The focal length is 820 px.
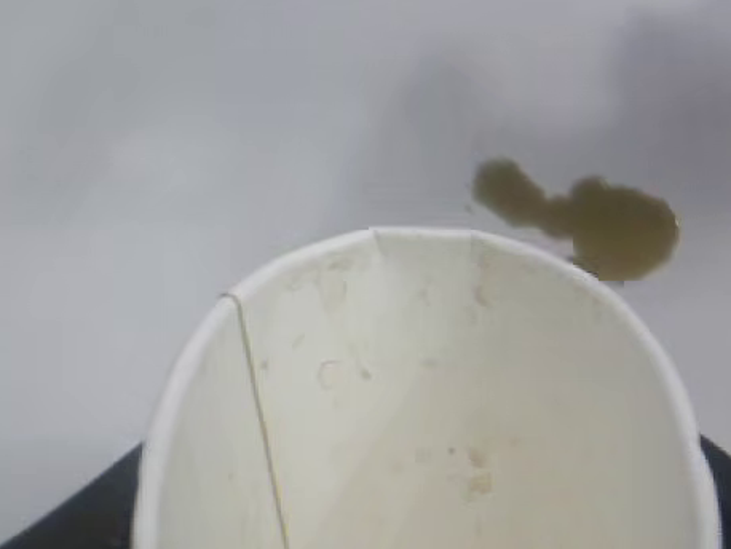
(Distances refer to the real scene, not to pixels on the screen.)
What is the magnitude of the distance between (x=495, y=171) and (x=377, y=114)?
4.7cm

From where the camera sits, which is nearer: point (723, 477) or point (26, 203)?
point (723, 477)

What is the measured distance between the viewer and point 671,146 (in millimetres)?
274

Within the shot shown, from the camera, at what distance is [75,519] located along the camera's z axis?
92mm

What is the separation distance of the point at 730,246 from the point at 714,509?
0.651 feet

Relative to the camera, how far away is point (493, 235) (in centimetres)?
28.2

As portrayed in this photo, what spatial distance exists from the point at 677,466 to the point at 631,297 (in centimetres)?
17.8

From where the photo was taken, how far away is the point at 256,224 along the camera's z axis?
0.976 ft

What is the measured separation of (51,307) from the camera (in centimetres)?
30.8

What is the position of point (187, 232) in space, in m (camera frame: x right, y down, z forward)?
(-0.063, -0.015, 0.302)

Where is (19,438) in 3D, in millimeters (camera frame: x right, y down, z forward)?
(-123, 59, 306)

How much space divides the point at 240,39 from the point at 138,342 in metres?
0.12

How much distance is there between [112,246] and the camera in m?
0.31

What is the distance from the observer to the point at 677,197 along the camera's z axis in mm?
273

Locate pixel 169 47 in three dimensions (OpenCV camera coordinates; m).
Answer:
(-0.070, -0.083, 0.308)

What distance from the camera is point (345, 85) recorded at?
11.61 inches

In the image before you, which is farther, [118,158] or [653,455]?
[118,158]

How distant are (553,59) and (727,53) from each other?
0.06 meters

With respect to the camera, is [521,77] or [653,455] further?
[521,77]

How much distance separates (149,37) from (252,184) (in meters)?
0.07

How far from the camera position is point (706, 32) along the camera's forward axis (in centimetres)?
27.4
